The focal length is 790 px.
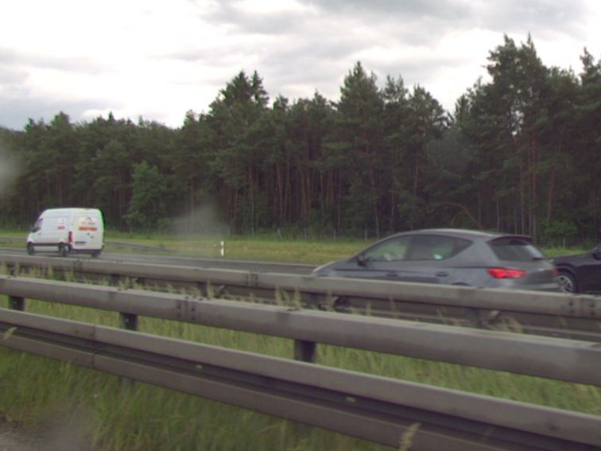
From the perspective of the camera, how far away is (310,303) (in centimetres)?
845

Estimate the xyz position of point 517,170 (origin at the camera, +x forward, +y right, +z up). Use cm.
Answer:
(5813, 1642, 403)

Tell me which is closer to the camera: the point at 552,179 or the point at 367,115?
the point at 552,179

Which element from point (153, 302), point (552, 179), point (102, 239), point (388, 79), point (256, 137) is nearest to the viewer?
point (153, 302)

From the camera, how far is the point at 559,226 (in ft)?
171

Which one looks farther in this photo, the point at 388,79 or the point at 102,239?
the point at 388,79

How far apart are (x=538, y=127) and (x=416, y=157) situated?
16.4 m

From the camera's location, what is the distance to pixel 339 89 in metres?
65.5

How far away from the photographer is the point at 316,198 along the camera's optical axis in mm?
78436

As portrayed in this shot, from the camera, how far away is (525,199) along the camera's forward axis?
54.8 meters

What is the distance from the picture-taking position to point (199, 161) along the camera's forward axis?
81.5 m

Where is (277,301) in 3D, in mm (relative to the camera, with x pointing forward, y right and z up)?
(8903, -232, -820)

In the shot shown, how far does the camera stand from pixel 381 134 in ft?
211

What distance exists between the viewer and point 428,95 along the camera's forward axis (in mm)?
70687

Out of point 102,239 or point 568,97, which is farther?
point 568,97

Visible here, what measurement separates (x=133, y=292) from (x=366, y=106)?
2208 inches

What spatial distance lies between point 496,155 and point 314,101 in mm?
23861

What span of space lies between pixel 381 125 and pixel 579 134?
17.3m

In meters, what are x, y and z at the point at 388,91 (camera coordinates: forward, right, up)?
(67.06, 7.58, 11.10)

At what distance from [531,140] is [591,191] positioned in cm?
570

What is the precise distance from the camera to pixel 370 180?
2810 inches

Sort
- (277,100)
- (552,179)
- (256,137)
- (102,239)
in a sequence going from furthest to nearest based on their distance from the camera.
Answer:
1. (277,100)
2. (256,137)
3. (552,179)
4. (102,239)

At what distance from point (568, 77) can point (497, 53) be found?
7092 millimetres
